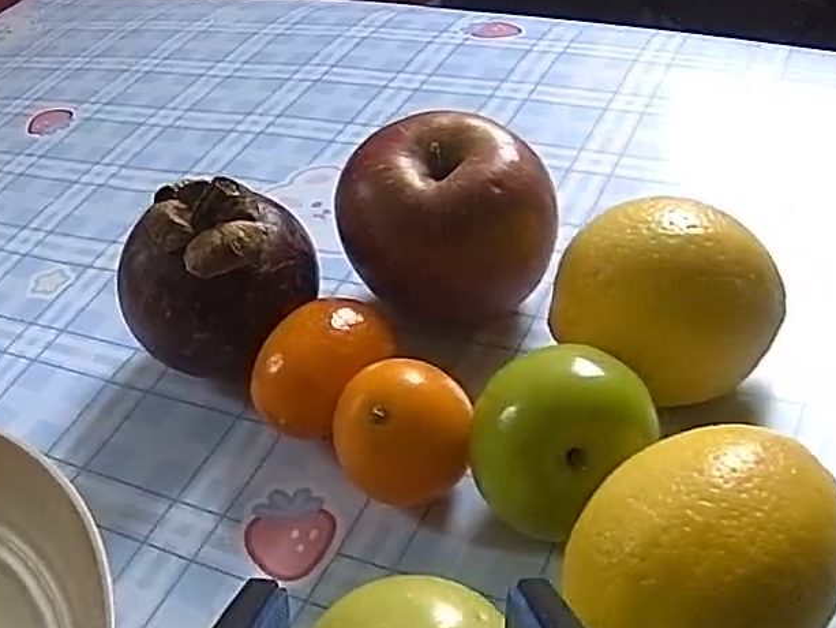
If the picture were mirrored vertically, on which side of the red apple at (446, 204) would the tangerine at (310, 358) show up, left or right? left
Would sliding the tangerine at (310, 358) rightward in the image start closing the horizontal gap to the yellow lemon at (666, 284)? yes
If the red apple slid into the yellow lemon, which way would the yellow lemon get knocked from the camera's view, right or left? right
